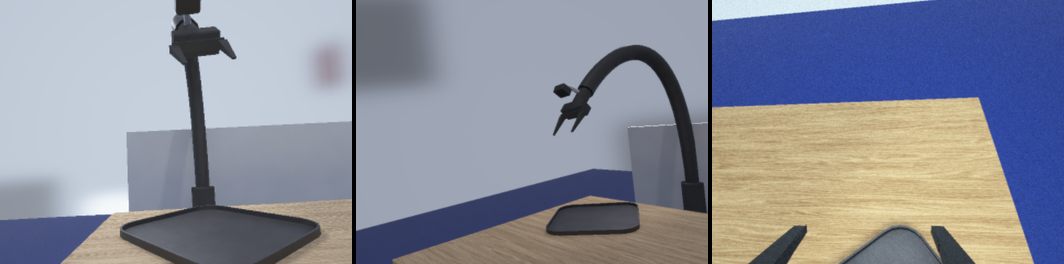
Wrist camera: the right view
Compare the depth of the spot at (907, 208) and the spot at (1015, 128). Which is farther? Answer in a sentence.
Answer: When the spot at (907, 208) and the spot at (1015, 128) are compared by camera distance, the farther is the spot at (1015, 128).
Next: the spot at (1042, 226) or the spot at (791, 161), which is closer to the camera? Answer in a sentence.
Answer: Weighing the spot at (1042, 226) against the spot at (791, 161) for camera distance, the nearer is the spot at (791, 161).
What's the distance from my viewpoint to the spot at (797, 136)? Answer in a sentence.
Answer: The spot at (797, 136) has a depth from the camera of 57.9 cm.
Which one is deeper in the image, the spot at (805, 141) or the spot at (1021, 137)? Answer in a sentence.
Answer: Of the spot at (1021, 137) and the spot at (805, 141), the camera is farther from the spot at (1021, 137).
